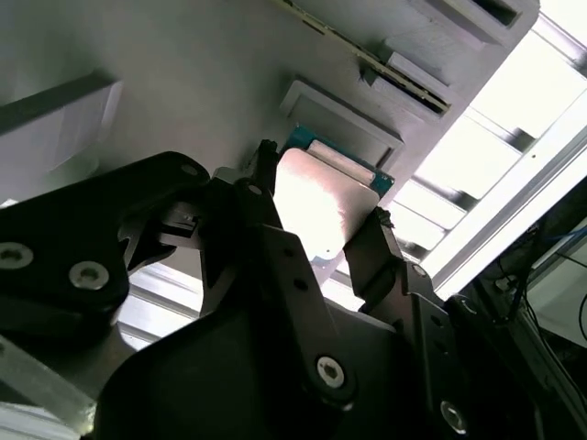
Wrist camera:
Query: Which is the far one, pixel [294, 169] or pixel [27, 281]?
Result: pixel [294, 169]
Query: Pixel [223, 90] is how far from the camera? (in centimeters) Leave out the unit.
Result: 16.5
Query: Give me the depth of pixel [452, 315]. (in centimeters) Leave out the unit.
Result: 10.5
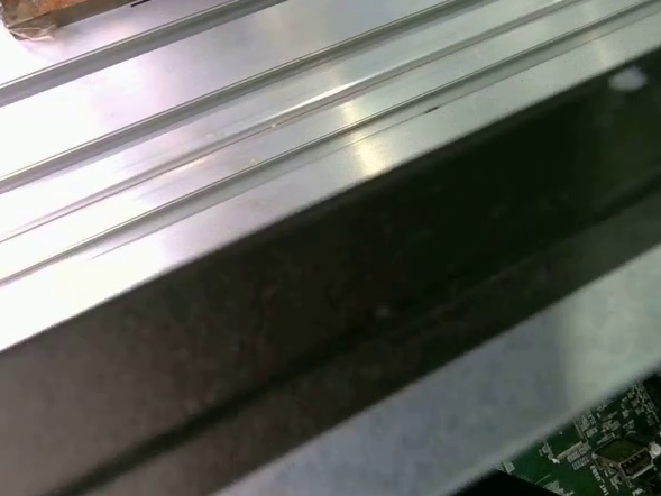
Query: Pixel [83, 81] is how far from the camera? (in centimeters) Leave out the unit.
Result: 19.6
Query: Give me the depth of pixel [94, 211]. (in centimeters) Leave out the unit.
Result: 18.9
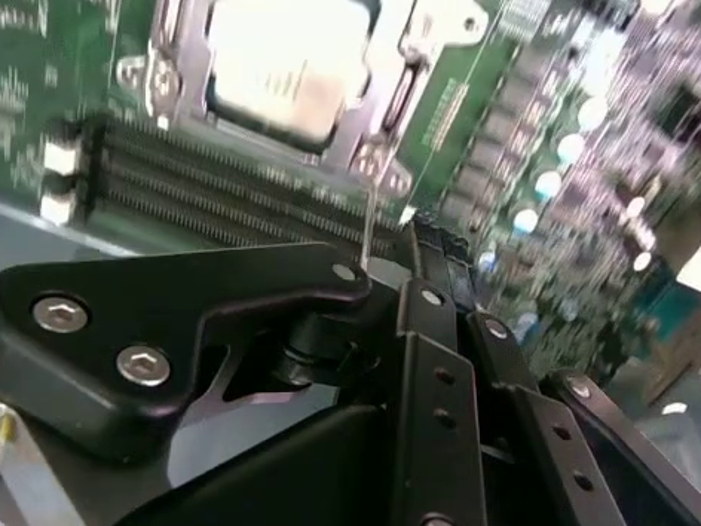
Query: Pixel [311, 247] is how far from the camera? (in centimeters) Leave out the unit.
Result: 11.4
Query: Give me the depth of pixel [474, 473]. (in centimeters) Leave out the unit.
Result: 7.2
